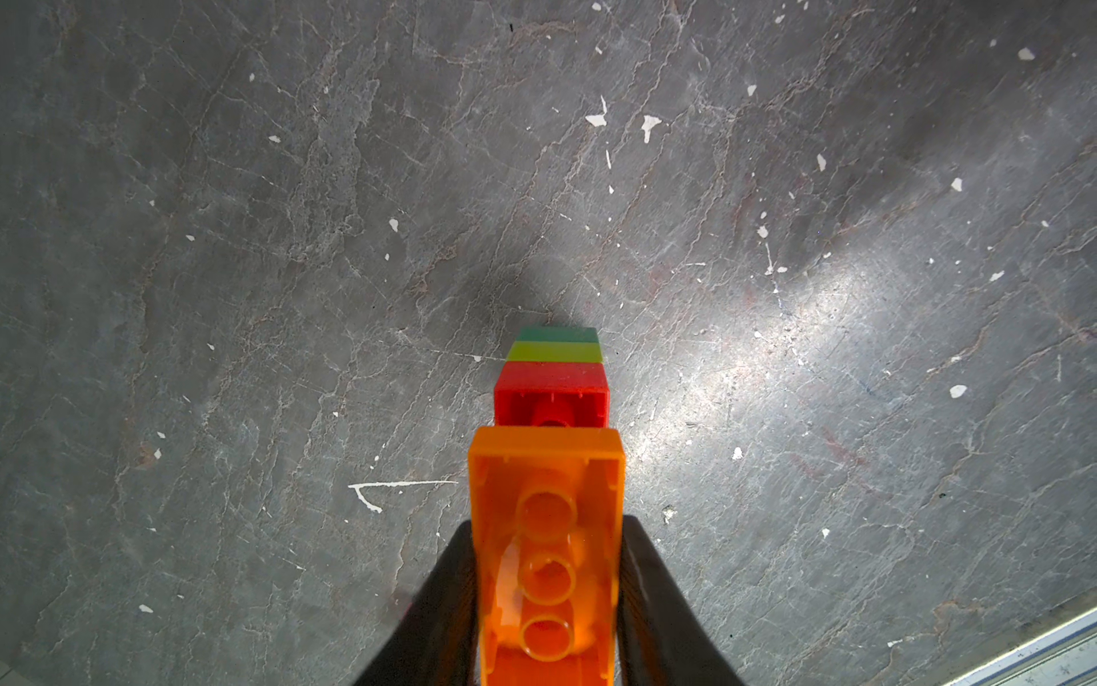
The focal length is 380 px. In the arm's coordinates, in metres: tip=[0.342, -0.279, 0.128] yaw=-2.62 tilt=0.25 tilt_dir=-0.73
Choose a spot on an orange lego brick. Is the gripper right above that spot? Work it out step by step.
Orange lego brick: at (546, 475)
Going straight down, the gripper lands at: (547, 545)
Error right in the picture ≈ 0.000 m
Error up in the picture ≈ 0.026 m
Picture right, in the arm's axes = (cos(yaw), sin(yaw)) = (cos(-2.62), sin(-2.62)) = (-0.867, -0.498)
Picture up, in the arm's axes = (-sin(yaw), cos(yaw)) = (0.498, -0.867)
Move = error right * picture right + error up * picture up = 0.000 * (-0.867, -0.498) + 0.026 * (0.498, -0.867) = (0.013, -0.023) m
Target = tip + move = (0.342, -0.279) + (0.013, -0.023) = (0.355, -0.302) m
Distance to move = sqrt(0.013^2 + (-0.023)^2) = 0.026 m
Lined up (within 0.02 m)? 0.026 >= 0.02, so no
